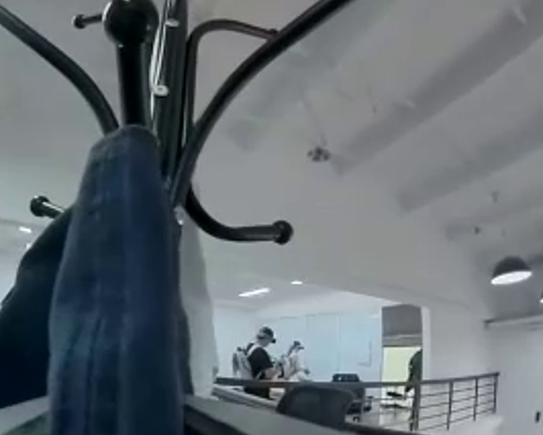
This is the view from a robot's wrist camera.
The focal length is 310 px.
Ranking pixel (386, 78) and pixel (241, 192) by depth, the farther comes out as pixel (241, 192).
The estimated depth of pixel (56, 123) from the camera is 8.9 ft.
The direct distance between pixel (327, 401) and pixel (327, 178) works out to 11.6 ft.
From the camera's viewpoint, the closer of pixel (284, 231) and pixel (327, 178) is pixel (284, 231).
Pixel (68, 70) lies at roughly 0.6 ft from the camera.
